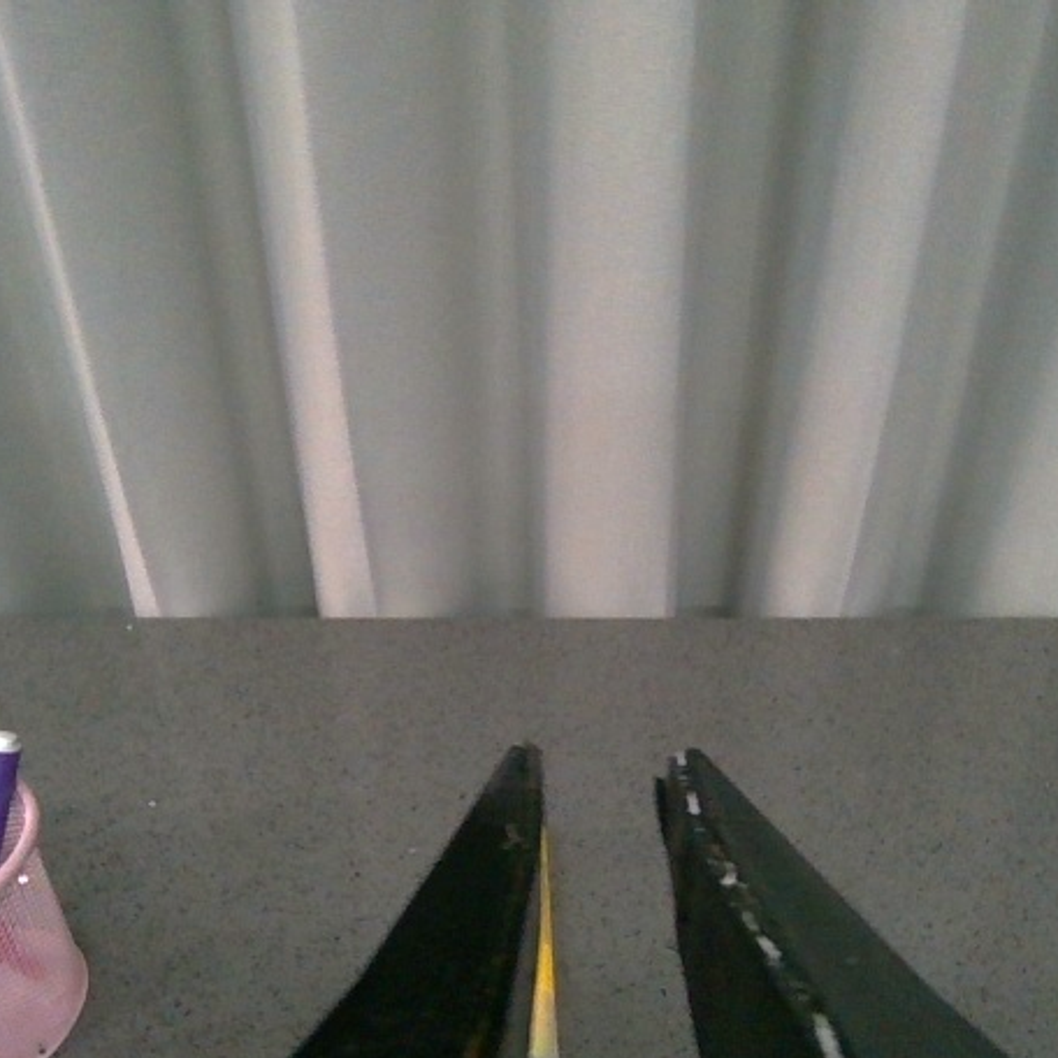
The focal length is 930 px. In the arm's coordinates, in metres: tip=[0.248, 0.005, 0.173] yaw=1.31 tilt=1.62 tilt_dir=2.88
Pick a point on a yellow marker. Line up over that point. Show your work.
Yellow marker: pixel (551, 1056)
Going straight down, the gripper lands: below the image
Error right in the image ≈ 0.000 m
Error up in the image ≈ 0.150 m
Image right, in the arm's axes = (cos(yaw), sin(yaw)) = (cos(1.31), sin(1.31)) = (0.258, 0.966)
Image up, in the arm's axes = (-sin(yaw), cos(yaw)) = (-0.966, 0.258)
Move = error right × image right + error up × image up = 0.000 × (0.258, 0.966) + 0.150 × (-0.966, 0.258) = (-0.145, 0.039) m
New position = tip + move = (0.248, 0.005) + (-0.145, 0.039) = (0.103, 0.044) m
Distance to move = √((-0.145)² + 0.039²) = 0.150 m
Lined up already (within 0.02 m)? 0.150 ≥ 0.02, so no
